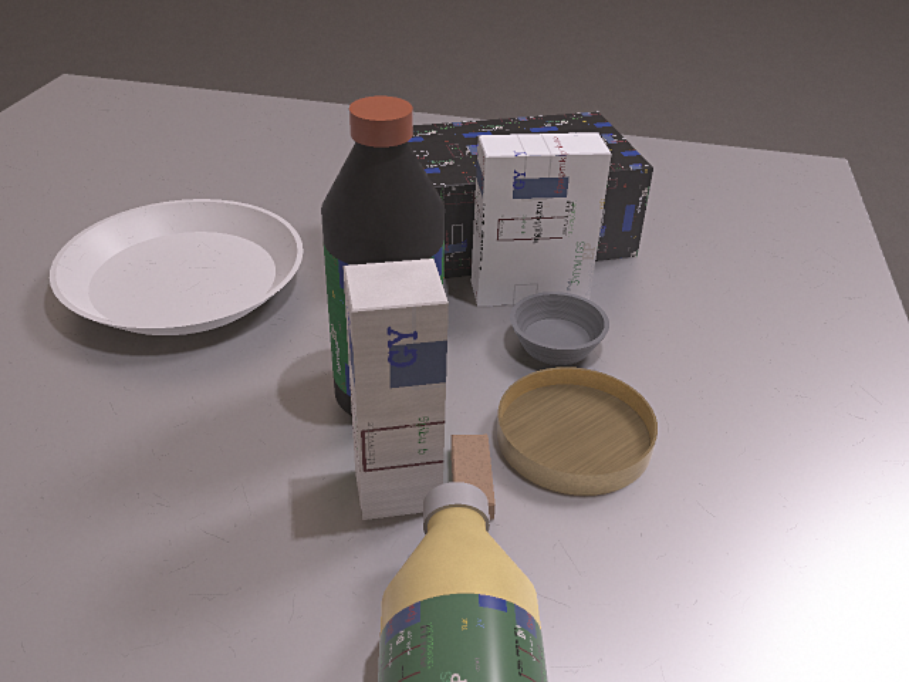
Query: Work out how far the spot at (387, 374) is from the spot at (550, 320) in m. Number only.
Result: 0.21
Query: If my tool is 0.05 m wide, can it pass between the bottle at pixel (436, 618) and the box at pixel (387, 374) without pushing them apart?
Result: no
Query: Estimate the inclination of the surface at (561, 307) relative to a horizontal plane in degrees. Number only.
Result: 64
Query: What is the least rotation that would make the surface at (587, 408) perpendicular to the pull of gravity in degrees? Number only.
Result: 0
